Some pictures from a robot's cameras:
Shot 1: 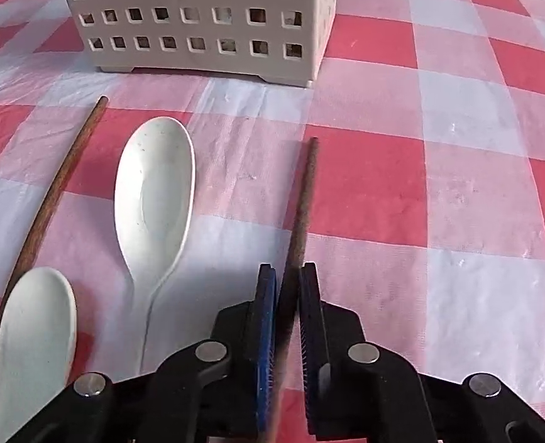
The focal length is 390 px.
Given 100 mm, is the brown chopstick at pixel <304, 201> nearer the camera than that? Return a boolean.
False
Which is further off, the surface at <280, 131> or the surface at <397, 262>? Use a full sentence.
Of the surface at <280, 131> and the surface at <397, 262>, the more distant from the viewpoint is the surface at <280, 131>.
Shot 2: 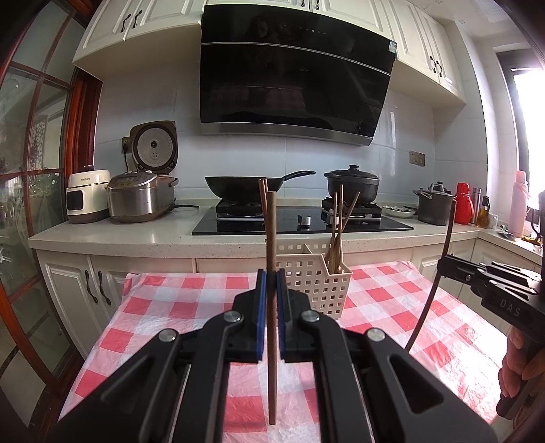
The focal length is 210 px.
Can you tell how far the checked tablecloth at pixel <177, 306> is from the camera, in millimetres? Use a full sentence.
The checked tablecloth at pixel <177, 306> appears at a camera distance of 389 mm.
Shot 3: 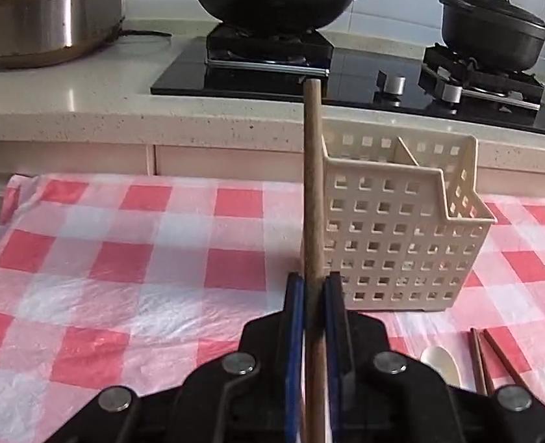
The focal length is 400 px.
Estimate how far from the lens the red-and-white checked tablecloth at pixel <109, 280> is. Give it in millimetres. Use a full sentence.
The distance between the lens and the red-and-white checked tablecloth at pixel <109, 280> is 348 mm.
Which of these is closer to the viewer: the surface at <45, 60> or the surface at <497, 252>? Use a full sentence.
Of the surface at <45, 60> and the surface at <497, 252>, the lower depth value goes to the surface at <497, 252>.
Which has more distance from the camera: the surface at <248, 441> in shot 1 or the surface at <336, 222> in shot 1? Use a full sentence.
Checking the surface at <336, 222> in shot 1 against the surface at <248, 441> in shot 1, the farther from the camera turns out to be the surface at <336, 222> in shot 1.
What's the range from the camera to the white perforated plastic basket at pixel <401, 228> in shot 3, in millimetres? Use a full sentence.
Along the camera's viewing axis, the white perforated plastic basket at pixel <401, 228> in shot 3 is 290 mm out.
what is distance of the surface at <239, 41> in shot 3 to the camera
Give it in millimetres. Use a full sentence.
Looking through the camera, the surface at <239, 41> in shot 3 is about 611 mm away.
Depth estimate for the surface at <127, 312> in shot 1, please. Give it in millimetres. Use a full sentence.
From where the picture was taken, the surface at <127, 312> in shot 1 is about 132 mm away.
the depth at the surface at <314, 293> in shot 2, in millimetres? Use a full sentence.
The surface at <314, 293> in shot 2 appears at a camera distance of 343 mm.
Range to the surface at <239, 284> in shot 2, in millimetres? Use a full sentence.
Judging by eye, the surface at <239, 284> in shot 2 is 498 mm from the camera.
